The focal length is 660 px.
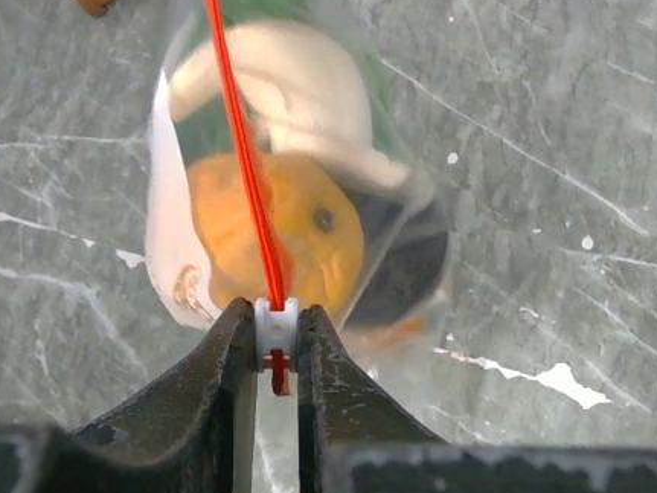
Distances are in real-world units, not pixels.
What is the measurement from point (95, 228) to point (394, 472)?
46.7cm

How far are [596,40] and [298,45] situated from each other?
27.7cm

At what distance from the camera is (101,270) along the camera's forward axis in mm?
458

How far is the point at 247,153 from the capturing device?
18.6cm

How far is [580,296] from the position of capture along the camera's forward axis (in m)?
0.380

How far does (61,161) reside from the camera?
48.8 cm

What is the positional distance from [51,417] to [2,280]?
11.1 centimetres

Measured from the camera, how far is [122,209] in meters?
0.465

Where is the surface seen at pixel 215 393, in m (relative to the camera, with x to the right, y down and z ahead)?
(-0.016, 0.021, 0.092)

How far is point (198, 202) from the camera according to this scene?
185 millimetres

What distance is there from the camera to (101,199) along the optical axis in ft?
1.548

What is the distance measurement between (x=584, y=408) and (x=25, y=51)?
484 mm

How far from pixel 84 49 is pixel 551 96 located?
348mm

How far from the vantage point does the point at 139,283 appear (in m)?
0.450

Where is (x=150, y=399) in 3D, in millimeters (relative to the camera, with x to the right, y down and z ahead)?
(-25, 21, 90)

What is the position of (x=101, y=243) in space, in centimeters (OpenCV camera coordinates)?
(-16.2, -0.2, 46.3)

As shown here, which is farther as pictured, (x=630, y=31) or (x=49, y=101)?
(x=49, y=101)

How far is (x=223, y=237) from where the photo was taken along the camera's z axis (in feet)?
0.586

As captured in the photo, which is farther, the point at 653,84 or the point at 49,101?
the point at 49,101

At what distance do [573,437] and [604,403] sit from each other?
0.082ft

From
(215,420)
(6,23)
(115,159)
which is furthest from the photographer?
(6,23)

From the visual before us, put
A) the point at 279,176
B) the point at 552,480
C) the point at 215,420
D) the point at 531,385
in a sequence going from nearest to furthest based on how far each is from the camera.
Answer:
the point at 552,480
the point at 215,420
the point at 279,176
the point at 531,385

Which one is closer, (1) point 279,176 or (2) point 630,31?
(1) point 279,176
